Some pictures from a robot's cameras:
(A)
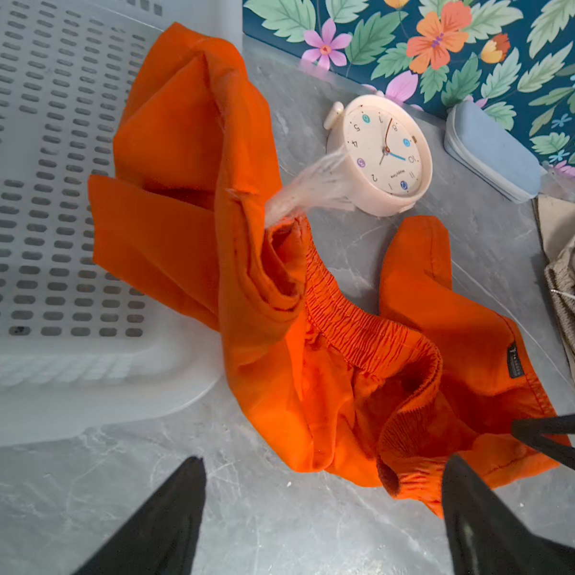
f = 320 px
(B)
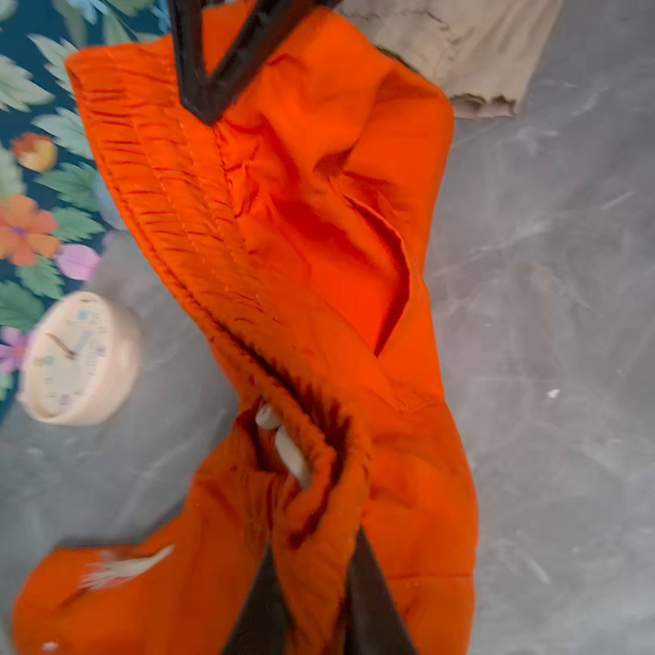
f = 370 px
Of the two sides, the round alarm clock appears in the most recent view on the left.
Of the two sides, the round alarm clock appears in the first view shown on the right.
